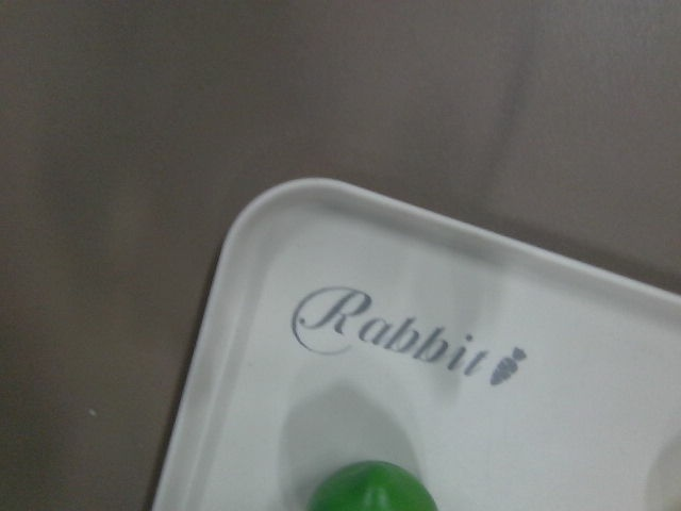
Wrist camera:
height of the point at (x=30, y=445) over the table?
Roughly 0 millimeters
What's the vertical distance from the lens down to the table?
Roughly 186 millimeters
